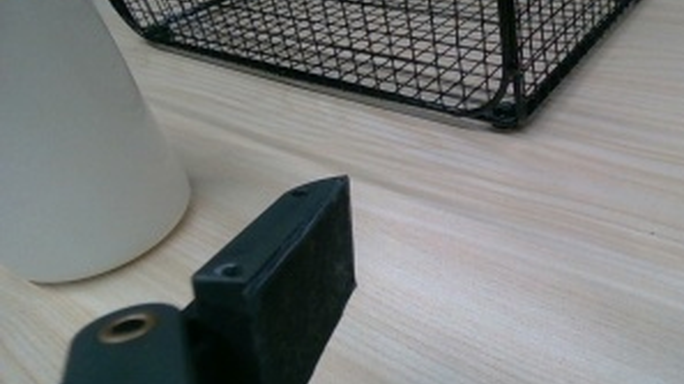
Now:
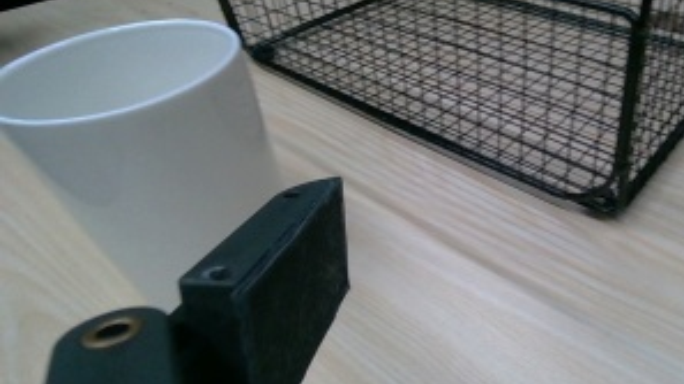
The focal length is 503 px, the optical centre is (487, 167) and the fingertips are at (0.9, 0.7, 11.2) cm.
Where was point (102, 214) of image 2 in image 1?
out of view
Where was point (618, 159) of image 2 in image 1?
[506, 73]
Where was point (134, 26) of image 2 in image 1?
out of view
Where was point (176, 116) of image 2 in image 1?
out of view
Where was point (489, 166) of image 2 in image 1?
[390, 100]
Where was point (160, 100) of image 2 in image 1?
out of view
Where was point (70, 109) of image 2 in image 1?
out of view
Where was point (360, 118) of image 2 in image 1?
[260, 78]
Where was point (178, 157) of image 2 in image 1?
out of view
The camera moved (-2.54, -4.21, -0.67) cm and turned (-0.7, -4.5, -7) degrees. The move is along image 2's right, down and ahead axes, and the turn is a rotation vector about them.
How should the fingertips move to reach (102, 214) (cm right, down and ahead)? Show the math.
Same point in image 1: out of view, so can't triangulate
Depth ≈ 15.5 cm
Right of the camera = (x − centre x) × depth / focal length = (102 − 487) × 15.5 / 503 = -11.9 cm
Down from the camera = (y − centre y) × depth / focal length = (214 − 167) × 15.5 / 503 = 1.4 cm
From the fingertips = (right, down, depth) − fingertips = (-11.9, 1.4, 15.5) − (0.9, 0.7, 11.2) = (-12.8, 0.7, 4.3) cm
If I closed now, would that point be between the fingertips? no
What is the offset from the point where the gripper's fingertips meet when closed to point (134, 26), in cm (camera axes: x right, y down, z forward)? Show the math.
Same point in image 1: out of view, so can't triangulate
Depth ≈ 18.6 cm
Right of the camera ≈ -13.2 cm
Down from the camera ≈ -5.3 cm
From the fingertips = (right, down, depth) − fingertips = (-13.2, -5.3, 18.6) − (0.9, 0.7, 11.2) = (-14.1, -6.0, 7.4) cm
If I closed now, would that point be between the fingertips? no
